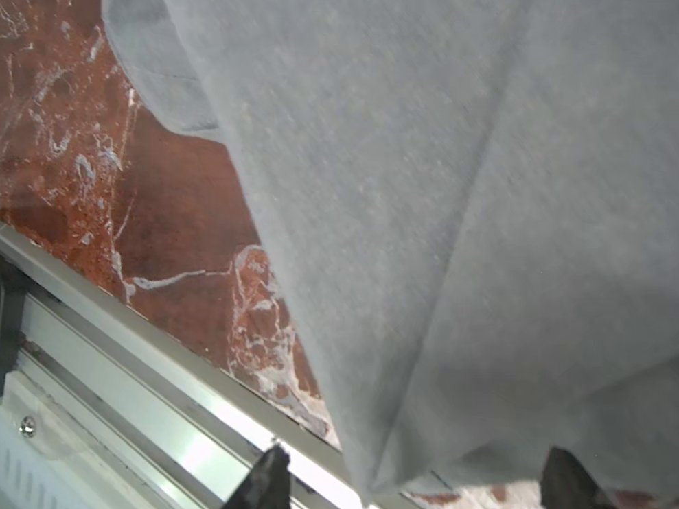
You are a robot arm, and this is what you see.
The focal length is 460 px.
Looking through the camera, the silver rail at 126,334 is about 9.1 inches away.
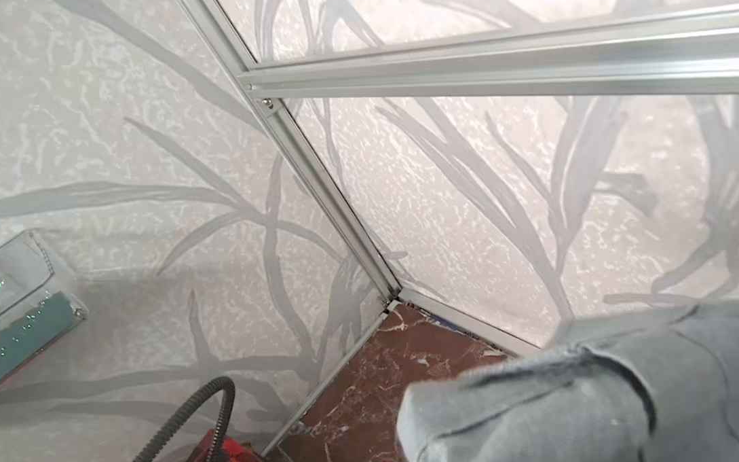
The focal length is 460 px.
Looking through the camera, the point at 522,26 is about 11.9 inches away.
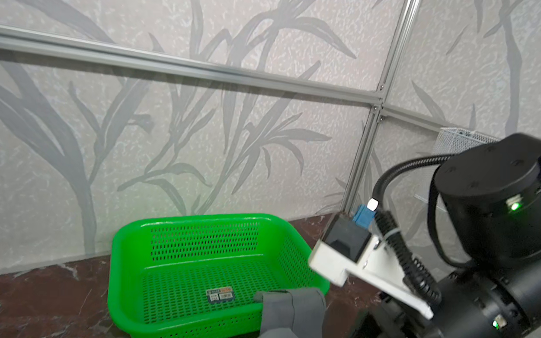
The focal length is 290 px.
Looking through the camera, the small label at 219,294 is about 22.9 inches away.
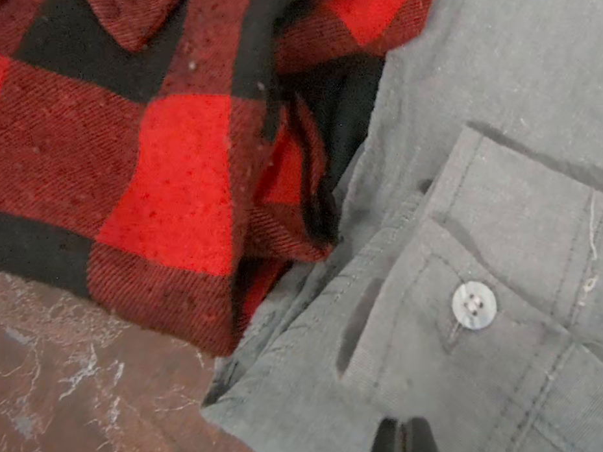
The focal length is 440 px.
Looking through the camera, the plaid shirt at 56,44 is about 5.3 inches away.
